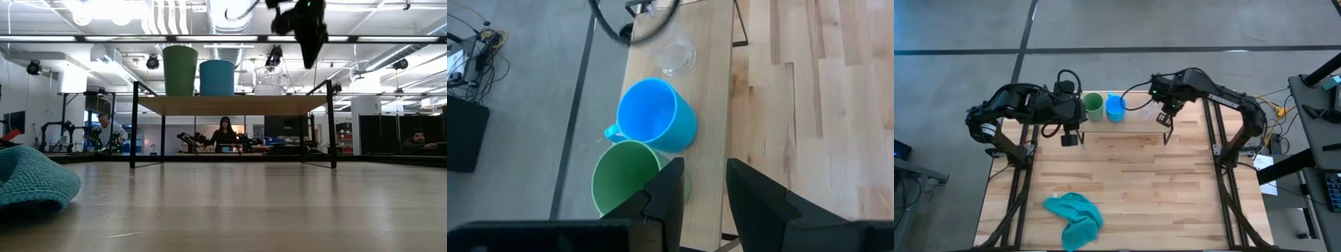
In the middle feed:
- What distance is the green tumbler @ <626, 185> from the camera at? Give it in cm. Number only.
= 31.5
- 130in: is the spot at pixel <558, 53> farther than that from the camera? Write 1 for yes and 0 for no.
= 0
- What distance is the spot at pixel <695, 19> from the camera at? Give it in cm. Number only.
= 49.2
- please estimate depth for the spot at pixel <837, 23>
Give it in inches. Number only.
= 20.4
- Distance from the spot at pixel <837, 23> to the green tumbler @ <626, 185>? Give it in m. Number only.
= 0.545
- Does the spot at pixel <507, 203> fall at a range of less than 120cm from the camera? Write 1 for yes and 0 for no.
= 0
